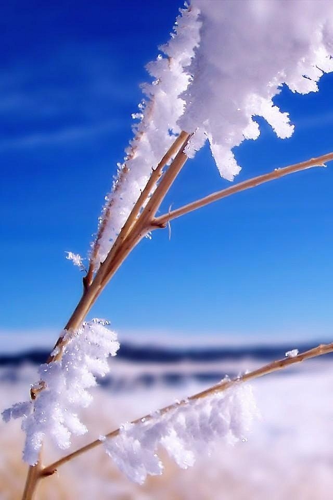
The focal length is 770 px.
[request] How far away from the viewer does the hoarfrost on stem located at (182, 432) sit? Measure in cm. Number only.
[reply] 17.3
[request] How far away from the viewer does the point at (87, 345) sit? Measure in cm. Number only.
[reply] 18.0
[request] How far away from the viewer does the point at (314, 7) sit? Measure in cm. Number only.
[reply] 15.0
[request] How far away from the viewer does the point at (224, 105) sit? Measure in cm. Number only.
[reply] 15.3
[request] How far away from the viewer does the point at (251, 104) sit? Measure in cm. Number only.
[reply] 15.6
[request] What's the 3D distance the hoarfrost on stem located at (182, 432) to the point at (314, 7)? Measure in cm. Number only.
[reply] 9.5
